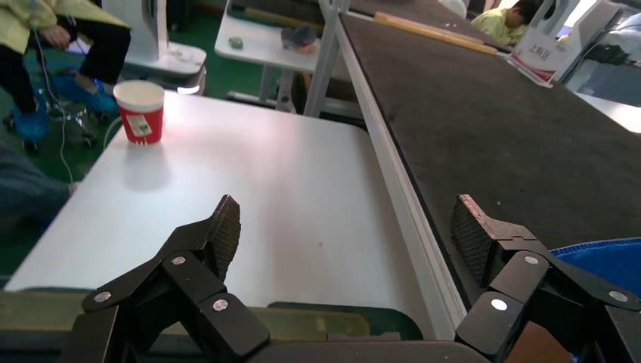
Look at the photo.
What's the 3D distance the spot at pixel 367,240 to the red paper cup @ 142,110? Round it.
48 cm
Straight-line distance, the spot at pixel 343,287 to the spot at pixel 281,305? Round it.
10 cm
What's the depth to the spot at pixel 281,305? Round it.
48 cm
